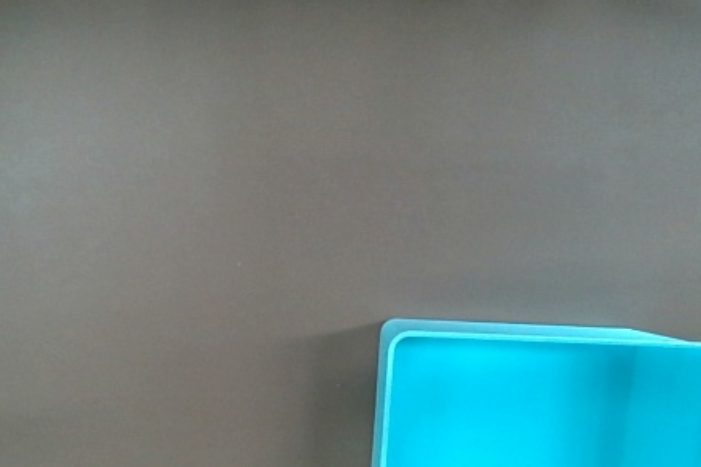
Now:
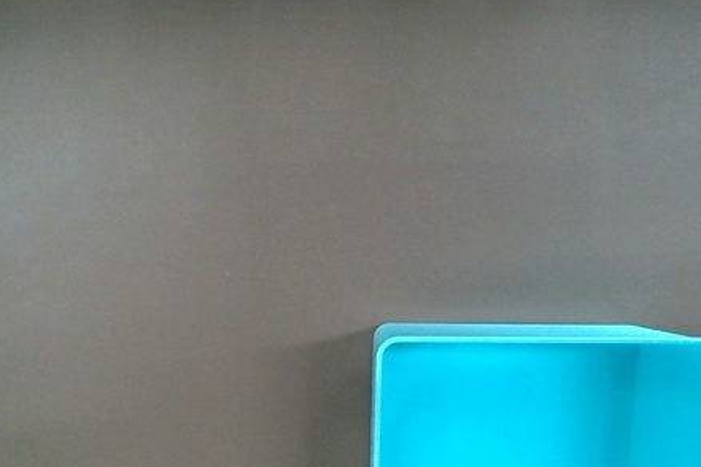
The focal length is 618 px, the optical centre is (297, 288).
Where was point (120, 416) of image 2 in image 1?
[126, 402]
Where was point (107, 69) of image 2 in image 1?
[128, 56]
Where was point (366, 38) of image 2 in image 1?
[385, 38]
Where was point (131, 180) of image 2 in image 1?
[147, 168]
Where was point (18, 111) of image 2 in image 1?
[36, 95]
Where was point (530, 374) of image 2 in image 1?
[530, 372]
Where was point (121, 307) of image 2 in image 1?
[132, 293]
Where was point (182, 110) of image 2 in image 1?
[201, 100]
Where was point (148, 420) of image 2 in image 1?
[155, 406]
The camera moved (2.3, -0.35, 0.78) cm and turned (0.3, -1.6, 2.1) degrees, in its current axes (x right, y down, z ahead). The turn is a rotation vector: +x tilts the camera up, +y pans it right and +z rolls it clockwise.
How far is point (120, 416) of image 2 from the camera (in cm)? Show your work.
In image 1: (126, 402)
Lens distortion: small
Corrected for the turn = (126, 402) rotated by (-0.3, 1.6, -2.1) degrees = (149, 410)
Disparity in x = 149 - 120 = 29 px
Pixels from centre = 149 - 297 = -148 px
Depth = (focal length * move right - pixels from centre * move ahead) / disparity = (618 * 2.3 - (-148) * 0.78) / 29 = (1421.4 - (-115.44)) / 29 = 1536.84 / 29 = 53.0 cm
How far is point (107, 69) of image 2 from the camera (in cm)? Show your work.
In image 1: (128, 56)
Lens distortion: small
Corrected for the turn = (128, 56) rotated by (-0.3, 1.6, -2.1) degrees = (138, 67)
Disparity in x = 138 - 107 = 31 px
Pixels from centre = 138 - 297 = -159 px
Depth = (focal length * move right - pixels from centre * move ahead) / disparity = (618 * 2.3 - (-159) * 0.78) / 31 = (1421.4 - (-124.02)) / 31 = 1545.42 / 31 = 49.9 cm
